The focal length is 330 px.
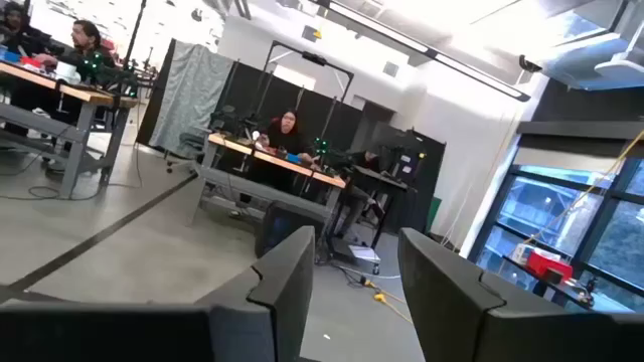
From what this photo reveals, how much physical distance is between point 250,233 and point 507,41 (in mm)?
3818

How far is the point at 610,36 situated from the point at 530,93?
1505mm

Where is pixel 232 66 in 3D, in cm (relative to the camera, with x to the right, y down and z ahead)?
(-133.2, -170.3, 469.9)

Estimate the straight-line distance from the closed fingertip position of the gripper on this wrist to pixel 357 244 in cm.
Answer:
363.7

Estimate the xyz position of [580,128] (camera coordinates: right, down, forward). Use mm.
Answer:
(3131, -691, 3953)

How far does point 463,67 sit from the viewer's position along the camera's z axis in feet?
14.661

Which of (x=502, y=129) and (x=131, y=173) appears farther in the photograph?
(x=502, y=129)

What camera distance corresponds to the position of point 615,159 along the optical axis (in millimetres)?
3570

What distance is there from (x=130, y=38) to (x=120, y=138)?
1.044 meters

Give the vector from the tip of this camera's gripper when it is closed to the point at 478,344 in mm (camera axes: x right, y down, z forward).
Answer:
(18, 11, -50)

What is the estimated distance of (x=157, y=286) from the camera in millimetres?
1928

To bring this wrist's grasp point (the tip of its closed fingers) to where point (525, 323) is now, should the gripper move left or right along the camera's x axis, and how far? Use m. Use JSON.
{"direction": "right", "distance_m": 0.020}

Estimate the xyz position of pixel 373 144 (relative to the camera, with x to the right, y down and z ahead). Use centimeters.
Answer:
(50.1, -41.2, 334.5)

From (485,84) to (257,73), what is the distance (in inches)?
127.58

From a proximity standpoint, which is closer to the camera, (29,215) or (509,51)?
(29,215)

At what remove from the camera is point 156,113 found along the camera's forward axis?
15.387 ft

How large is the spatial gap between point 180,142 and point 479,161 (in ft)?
14.739

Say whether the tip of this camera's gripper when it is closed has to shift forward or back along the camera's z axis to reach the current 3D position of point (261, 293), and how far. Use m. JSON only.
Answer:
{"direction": "back", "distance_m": 0.047}

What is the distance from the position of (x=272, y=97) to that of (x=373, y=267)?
255.5 cm

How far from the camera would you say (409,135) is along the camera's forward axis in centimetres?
323.9

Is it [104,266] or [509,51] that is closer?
[104,266]

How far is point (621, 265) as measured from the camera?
325.9 centimetres

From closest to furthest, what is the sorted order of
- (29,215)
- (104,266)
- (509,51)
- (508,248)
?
(104,266)
(29,215)
(509,51)
(508,248)

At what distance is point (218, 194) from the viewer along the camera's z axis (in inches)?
122.66

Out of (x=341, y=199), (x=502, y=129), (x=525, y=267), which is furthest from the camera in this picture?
(x=502, y=129)

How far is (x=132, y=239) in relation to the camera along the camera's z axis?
2.315m

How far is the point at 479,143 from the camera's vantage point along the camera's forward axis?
16.601 feet
